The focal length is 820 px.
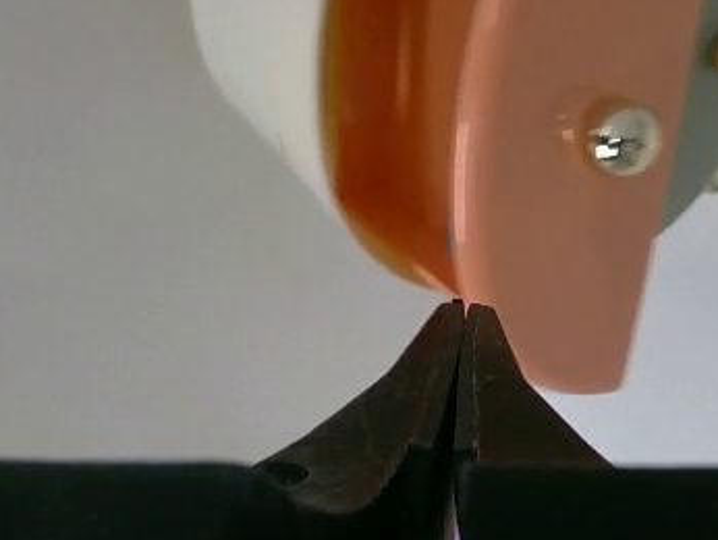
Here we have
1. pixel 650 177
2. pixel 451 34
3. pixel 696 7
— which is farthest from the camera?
pixel 451 34

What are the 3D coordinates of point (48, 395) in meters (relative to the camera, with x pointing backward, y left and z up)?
(-0.597, 0.206, -0.084)

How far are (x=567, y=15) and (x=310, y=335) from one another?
0.497m

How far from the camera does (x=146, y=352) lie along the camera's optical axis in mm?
617

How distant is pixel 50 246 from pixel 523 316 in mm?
388

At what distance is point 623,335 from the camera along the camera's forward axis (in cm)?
27.3

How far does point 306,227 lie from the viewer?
2.079 ft

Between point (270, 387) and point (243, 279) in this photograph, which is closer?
point (243, 279)

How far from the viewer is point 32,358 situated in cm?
57.9

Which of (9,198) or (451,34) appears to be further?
(9,198)

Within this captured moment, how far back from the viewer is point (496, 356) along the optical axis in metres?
0.114

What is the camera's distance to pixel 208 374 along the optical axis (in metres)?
0.652

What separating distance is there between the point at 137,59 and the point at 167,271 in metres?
0.150

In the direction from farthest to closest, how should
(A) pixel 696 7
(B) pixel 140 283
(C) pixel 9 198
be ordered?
(B) pixel 140 283, (C) pixel 9 198, (A) pixel 696 7

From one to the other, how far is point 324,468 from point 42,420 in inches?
22.44

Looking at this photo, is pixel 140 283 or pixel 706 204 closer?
pixel 706 204

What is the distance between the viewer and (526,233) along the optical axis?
0.233 meters

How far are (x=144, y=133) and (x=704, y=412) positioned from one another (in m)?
0.396

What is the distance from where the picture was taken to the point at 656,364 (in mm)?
514

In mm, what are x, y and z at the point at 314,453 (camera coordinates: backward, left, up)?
(-85, 4, -18)

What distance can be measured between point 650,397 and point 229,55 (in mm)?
346

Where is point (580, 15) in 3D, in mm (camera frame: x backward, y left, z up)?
(-207, -58, 68)

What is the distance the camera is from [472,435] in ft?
0.288
